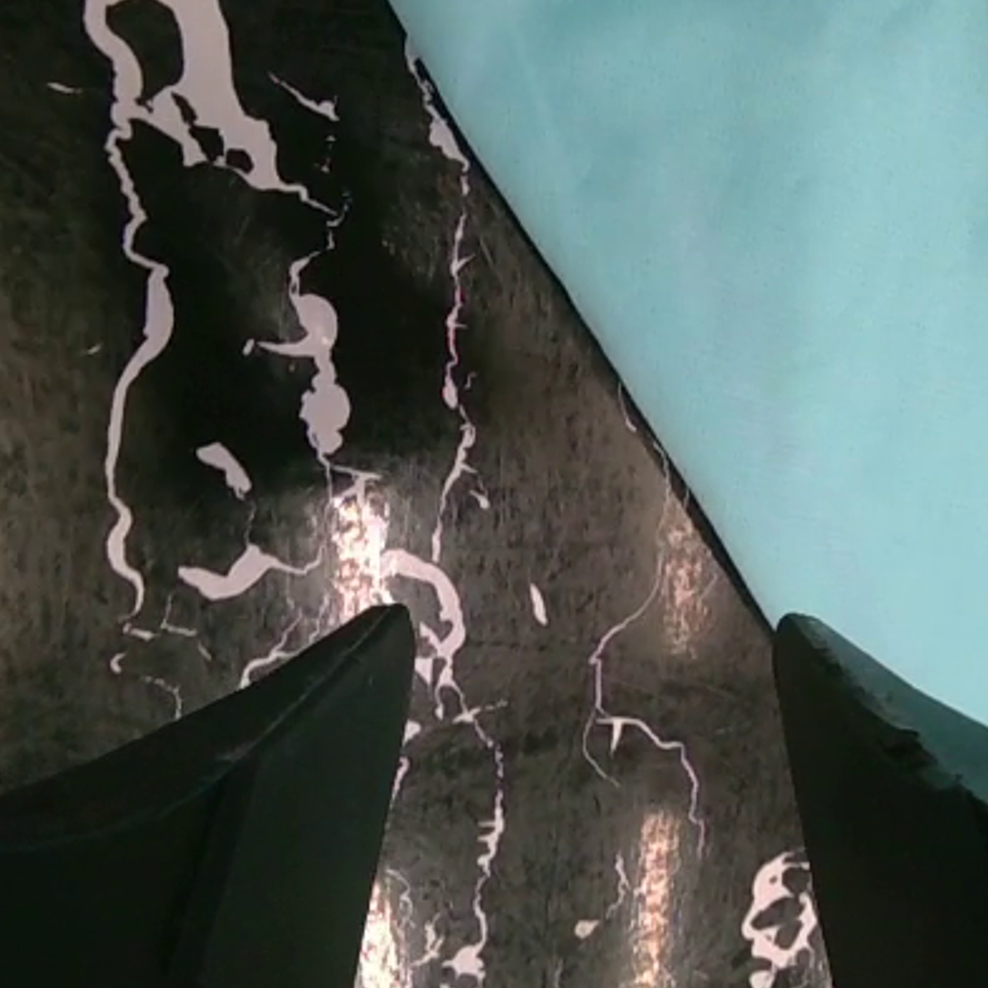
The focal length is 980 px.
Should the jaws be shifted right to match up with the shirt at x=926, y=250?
yes
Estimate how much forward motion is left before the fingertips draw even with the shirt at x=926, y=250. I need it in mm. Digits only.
86
